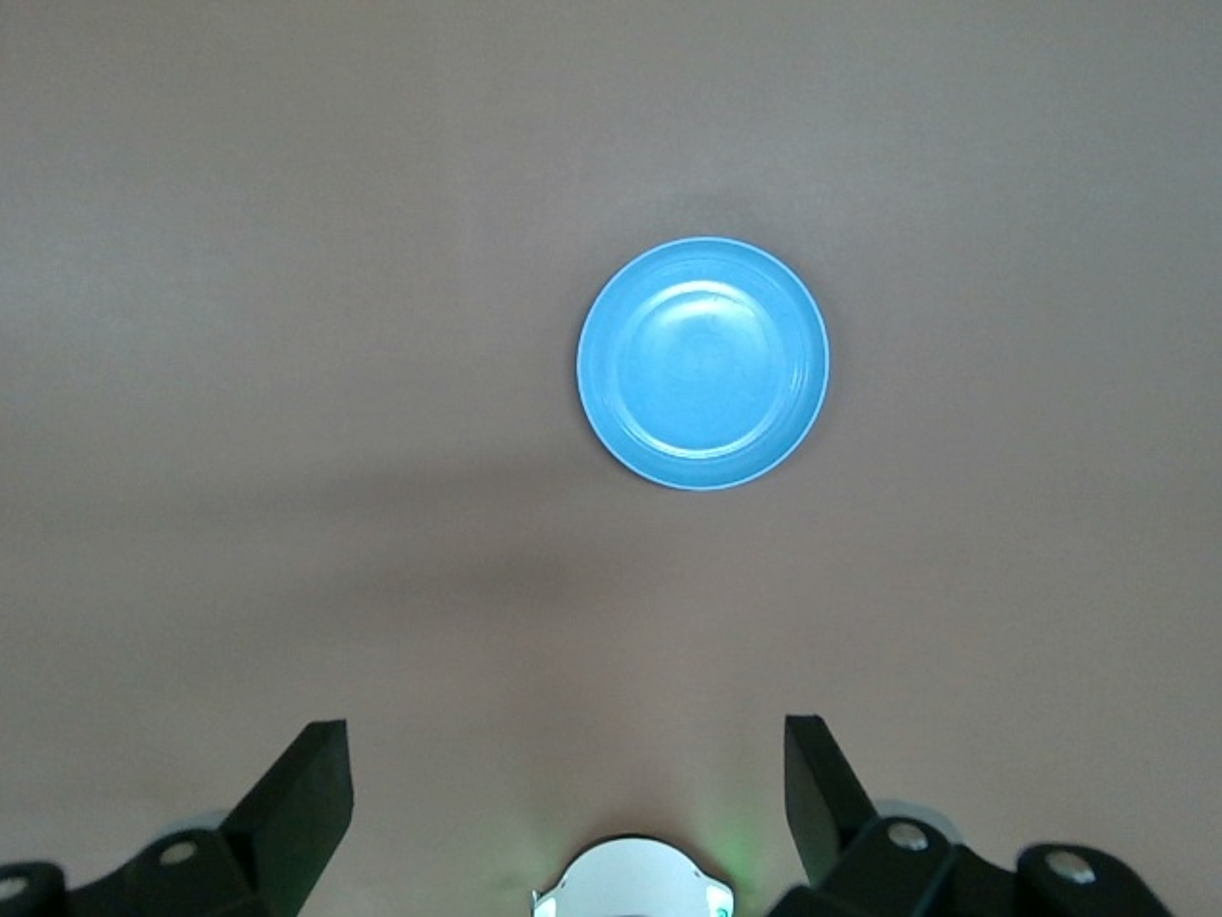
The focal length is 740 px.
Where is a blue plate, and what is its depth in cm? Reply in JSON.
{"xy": [701, 352], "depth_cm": 59.3}
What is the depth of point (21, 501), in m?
0.630
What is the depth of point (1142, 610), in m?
0.640
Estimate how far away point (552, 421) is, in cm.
61.1
